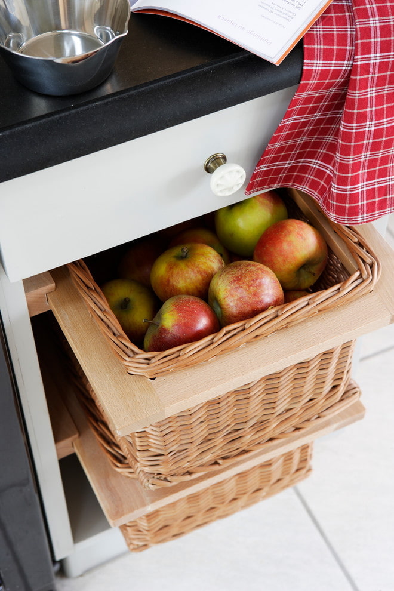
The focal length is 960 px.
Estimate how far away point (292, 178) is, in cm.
105.9
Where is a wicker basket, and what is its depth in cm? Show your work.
Position in the image: (242, 330)
Edge pixels: (106, 339), (378, 273)
Apparent size = sqrt((378 - 106)**2 + (339 - 273)**2) = 280 px
Real size ~ 28.9 cm
Depth = focal length * real size / apparent size = 960 * 28.9 / 280 = 99.1 cm
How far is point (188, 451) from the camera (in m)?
1.090
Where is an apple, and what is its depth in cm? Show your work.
Position in the image: (243, 291)
Edge pixels: (208, 302), (277, 280)
Apparent size = sqrt((277 - 208)**2 + (302 - 280)**2) = 72 px
Real size ~ 7.7 cm
Depth = focal length * real size / apparent size = 960 * 7.7 / 72 = 102.7 cm
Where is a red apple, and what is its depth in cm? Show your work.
Position in the image: (292, 253)
Edge pixels: (265, 231), (320, 274)
Apparent size = sqrt((320 - 265)**2 + (274 - 231)**2) = 70 px
Real size ~ 7.8 cm
Depth = focal length * real size / apparent size = 960 * 7.8 / 70 = 107.0 cm
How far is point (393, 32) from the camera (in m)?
0.934
